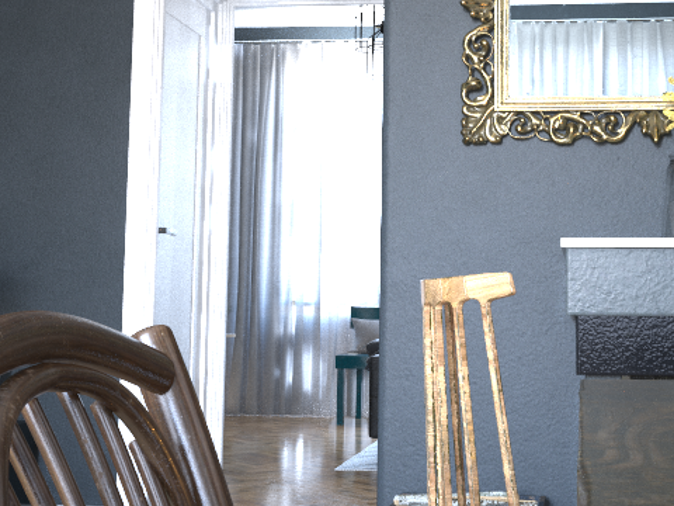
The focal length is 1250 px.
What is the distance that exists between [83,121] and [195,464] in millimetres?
4244

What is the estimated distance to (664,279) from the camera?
106 inches

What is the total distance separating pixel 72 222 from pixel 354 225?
179 inches

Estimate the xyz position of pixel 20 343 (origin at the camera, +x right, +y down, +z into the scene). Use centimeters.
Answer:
(-14, 4, 57)

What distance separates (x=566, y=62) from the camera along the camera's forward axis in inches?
131

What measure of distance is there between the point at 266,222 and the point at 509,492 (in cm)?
840

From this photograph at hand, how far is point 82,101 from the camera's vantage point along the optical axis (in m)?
4.83

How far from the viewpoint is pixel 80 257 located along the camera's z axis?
4.80 m

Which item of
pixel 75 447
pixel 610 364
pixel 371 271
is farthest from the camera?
pixel 371 271

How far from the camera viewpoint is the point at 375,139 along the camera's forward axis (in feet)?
30.3

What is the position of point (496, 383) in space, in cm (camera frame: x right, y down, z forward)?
(14, 11, 106)

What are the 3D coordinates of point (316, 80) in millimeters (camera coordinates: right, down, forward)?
(-153, -1296, 9371)

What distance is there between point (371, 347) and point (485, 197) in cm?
336

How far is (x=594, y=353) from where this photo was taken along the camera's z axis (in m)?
2.73

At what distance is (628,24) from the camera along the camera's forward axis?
3298mm

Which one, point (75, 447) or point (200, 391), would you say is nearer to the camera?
point (75, 447)

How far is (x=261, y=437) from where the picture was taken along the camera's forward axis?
7802 mm

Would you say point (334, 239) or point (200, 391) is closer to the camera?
point (200, 391)

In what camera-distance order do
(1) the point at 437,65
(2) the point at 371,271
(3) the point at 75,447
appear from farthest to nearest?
(2) the point at 371,271 > (3) the point at 75,447 > (1) the point at 437,65

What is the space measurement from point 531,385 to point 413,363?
1.06ft

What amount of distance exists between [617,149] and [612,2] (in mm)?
405

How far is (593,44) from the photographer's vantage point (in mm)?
3315

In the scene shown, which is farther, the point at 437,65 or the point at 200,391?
the point at 200,391
